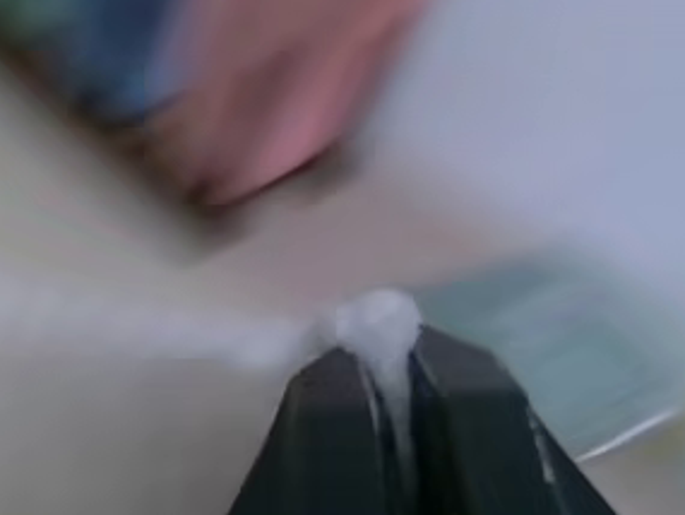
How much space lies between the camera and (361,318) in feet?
0.31

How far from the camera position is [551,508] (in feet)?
0.22

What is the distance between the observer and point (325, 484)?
6.9 centimetres

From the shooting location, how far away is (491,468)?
0.229 ft

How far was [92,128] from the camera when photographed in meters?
0.47

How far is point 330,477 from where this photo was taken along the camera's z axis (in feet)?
0.23

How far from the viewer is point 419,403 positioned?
0.269 feet

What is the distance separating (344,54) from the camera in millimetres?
463

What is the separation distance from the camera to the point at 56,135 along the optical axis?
0.45 metres
